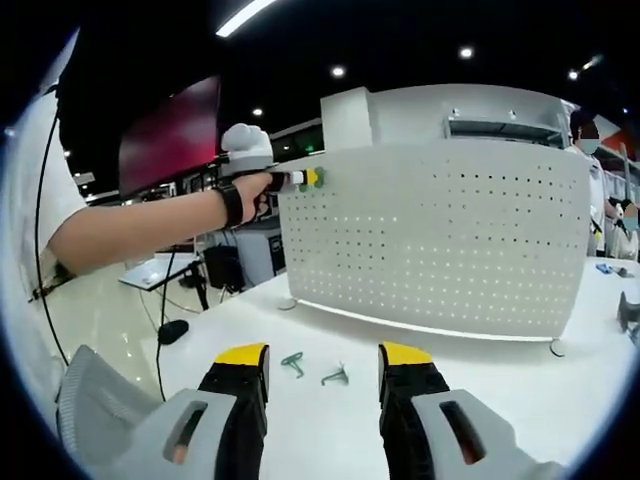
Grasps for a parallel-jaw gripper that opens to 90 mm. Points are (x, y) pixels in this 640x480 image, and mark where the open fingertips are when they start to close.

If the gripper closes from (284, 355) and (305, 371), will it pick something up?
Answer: Yes

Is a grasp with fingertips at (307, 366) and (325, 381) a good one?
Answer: No

